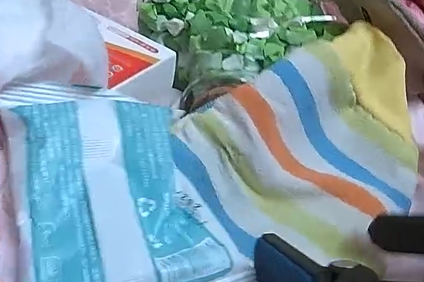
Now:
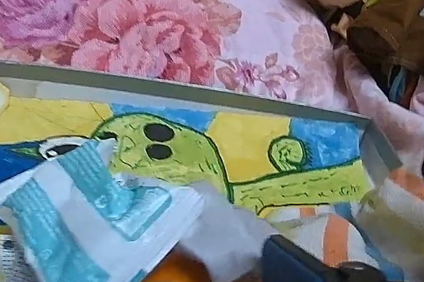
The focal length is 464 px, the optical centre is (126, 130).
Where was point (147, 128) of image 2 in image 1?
out of view
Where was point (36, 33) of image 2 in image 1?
out of view
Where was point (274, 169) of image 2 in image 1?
out of view
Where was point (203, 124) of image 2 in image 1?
out of view
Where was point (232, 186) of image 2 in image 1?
out of view
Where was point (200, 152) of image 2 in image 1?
out of view
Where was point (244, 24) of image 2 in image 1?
out of view
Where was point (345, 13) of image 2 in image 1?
out of view
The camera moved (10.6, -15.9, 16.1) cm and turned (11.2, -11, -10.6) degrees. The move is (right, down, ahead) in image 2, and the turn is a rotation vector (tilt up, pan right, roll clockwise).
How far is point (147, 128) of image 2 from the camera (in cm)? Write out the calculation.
Same point in image 1: out of view, so can't triangulate
Depth by eye ≈ 39.1 cm
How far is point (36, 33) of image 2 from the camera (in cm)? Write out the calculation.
Same point in image 1: out of view, so can't triangulate
Depth by eye ≈ 44.6 cm
